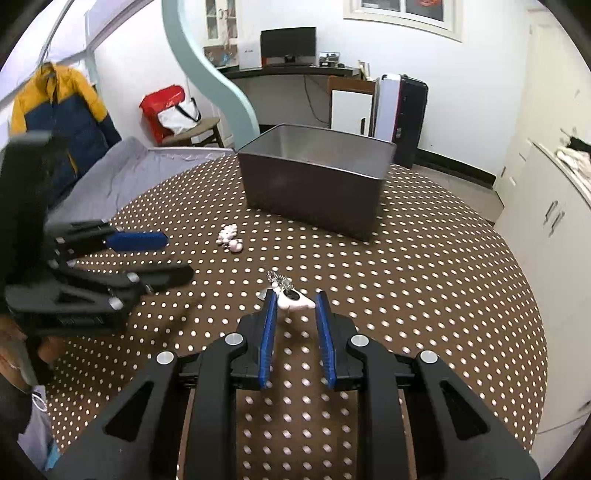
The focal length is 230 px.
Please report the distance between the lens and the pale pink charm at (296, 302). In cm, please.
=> 12.4 cm
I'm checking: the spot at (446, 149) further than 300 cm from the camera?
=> no
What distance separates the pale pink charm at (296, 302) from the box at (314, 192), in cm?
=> 10.6 cm
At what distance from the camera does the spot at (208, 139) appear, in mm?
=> 1508 mm
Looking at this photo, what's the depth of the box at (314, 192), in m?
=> 0.196 m
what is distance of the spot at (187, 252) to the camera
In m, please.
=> 0.204 m
